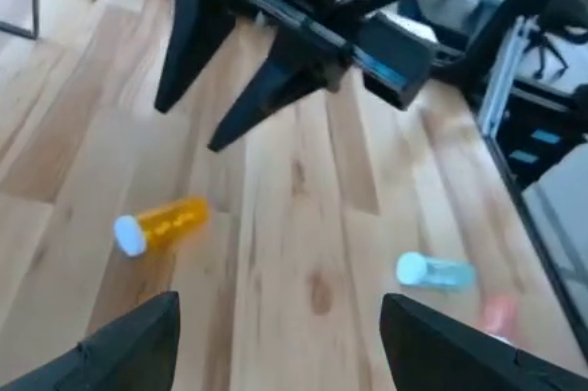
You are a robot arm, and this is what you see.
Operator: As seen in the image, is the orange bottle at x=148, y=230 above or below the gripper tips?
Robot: The orange bottle at x=148, y=230 appears above the gripper tips in the image.
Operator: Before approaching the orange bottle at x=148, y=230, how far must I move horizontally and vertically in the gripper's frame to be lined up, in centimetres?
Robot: You'd move 7.7 centimetres to the left and 3.8 centimetres down.
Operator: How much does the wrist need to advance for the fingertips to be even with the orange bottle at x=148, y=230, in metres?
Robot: Approx. 0.177 metres.
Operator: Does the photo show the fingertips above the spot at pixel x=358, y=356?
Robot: Yes.
